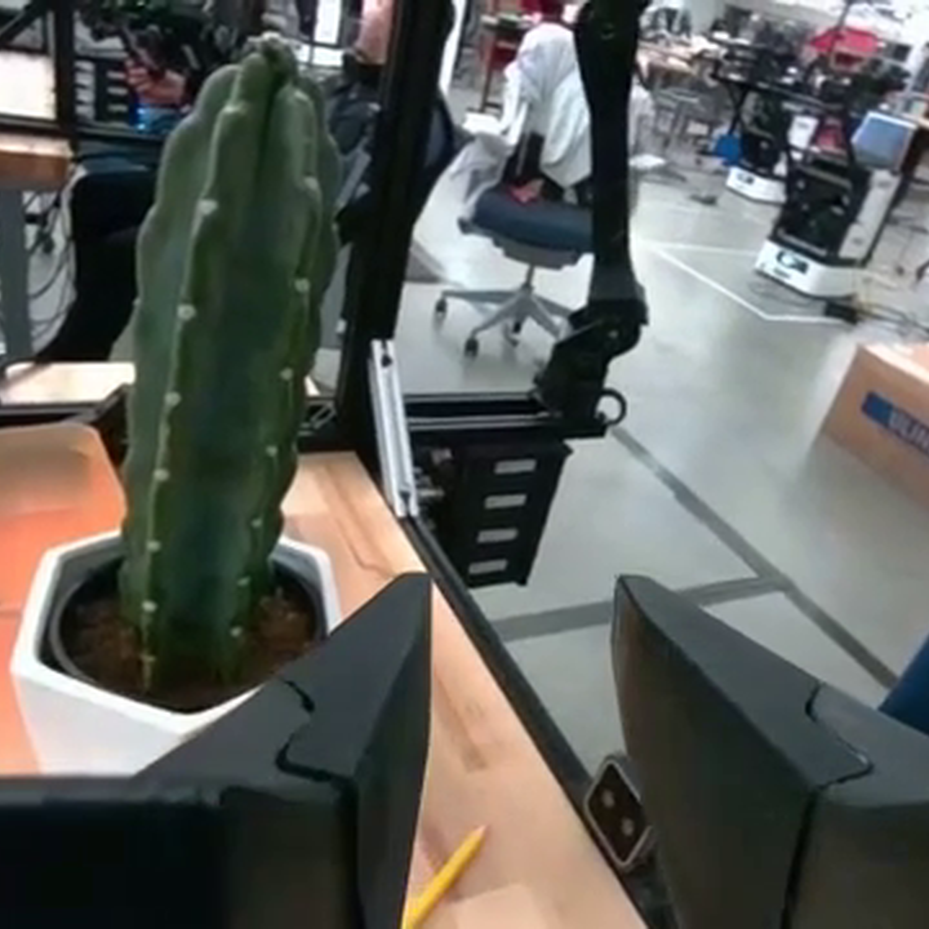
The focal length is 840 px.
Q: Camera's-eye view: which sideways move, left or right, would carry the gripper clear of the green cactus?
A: Right.
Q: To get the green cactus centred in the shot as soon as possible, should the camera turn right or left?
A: Left.
